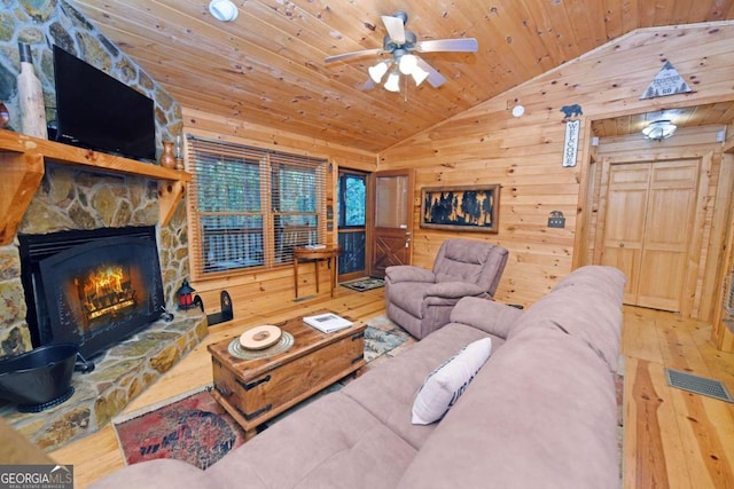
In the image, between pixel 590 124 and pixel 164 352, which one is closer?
pixel 164 352

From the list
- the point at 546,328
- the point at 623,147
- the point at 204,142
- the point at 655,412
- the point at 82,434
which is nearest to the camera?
the point at 546,328

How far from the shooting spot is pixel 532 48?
3148 millimetres

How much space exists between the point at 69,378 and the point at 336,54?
306 centimetres

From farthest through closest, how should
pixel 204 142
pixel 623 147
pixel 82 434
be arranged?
1. pixel 623 147
2. pixel 204 142
3. pixel 82 434

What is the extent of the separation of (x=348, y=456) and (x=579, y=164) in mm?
3848

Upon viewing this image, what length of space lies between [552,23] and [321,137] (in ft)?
9.64

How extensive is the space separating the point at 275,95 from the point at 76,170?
1890 mm

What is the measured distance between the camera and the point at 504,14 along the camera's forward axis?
102 inches

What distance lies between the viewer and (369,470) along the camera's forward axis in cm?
101

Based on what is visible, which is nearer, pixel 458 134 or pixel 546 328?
pixel 546 328

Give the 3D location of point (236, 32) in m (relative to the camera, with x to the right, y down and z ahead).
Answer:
(-1.01, -1.65, 2.37)

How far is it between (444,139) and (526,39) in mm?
1696

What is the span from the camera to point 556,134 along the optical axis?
3.63 metres

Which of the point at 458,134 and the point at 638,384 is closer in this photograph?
the point at 638,384

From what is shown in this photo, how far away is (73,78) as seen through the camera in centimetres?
190

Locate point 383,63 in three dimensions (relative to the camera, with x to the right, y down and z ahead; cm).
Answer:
(13, -140, 236)

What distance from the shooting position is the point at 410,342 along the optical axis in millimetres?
2922

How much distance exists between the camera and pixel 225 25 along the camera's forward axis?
2289 millimetres

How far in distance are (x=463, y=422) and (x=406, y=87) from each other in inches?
141

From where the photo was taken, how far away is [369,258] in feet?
18.7

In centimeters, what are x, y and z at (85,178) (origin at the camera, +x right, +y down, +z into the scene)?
(-201, -47, 218)

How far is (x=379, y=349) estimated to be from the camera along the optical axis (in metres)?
2.75
